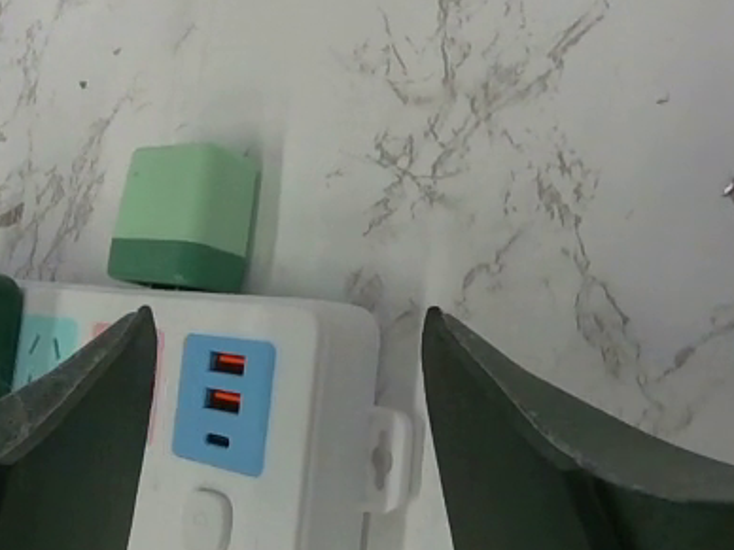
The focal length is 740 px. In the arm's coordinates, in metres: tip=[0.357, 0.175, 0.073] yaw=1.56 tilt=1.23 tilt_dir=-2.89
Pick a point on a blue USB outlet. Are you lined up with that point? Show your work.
Blue USB outlet: pixel (222, 414)
Where the gripper would land if it went straight down: (428, 357)
Error right in the picture ≈ -0.046 m
Error up in the picture ≈ -0.014 m
Picture right, in the arm's axes = (cos(yaw), sin(yaw)) = (cos(1.56), sin(1.56)) = (0.011, 1.000)
Picture up, in the arm's axes = (-sin(yaw), cos(yaw)) = (-1.000, 0.011)
Move = error right * picture right + error up * picture up = -0.046 * (0.011, 1.000) + (-0.014) * (-1.000, 0.011) = (0.013, -0.046) m
New position = tip + move = (0.357, 0.175) + (0.013, -0.046) = (0.370, 0.129) m
Length of the move = sqrt(0.013^2 + (-0.046)^2) = 0.048 m
Lined up (within 0.02 m)? 0.048 >= 0.02, so no
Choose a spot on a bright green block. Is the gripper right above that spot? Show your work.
Bright green block: pixel (184, 222)
Where the gripper would land if it went straight down: (428, 357)
Error right in the picture ≈ -0.065 m
Error up in the picture ≈ 0.043 m
Picture right, in the arm's axes = (cos(yaw), sin(yaw)) = (cos(1.56), sin(1.56)) = (0.011, 1.000)
Picture up, in the arm's axes = (-sin(yaw), cos(yaw)) = (-1.000, 0.011)
Move = error right * picture right + error up * picture up = -0.065 * (0.011, 1.000) + 0.043 * (-1.000, 0.011) = (-0.044, -0.065) m
New position = tip + move = (0.357, 0.175) + (-0.044, -0.065) = (0.313, 0.110) m
Length of the move = sqrt((-0.044)^2 + (-0.065)^2) = 0.078 m
Lined up (within 0.02 m)? 0.078 >= 0.02, so no
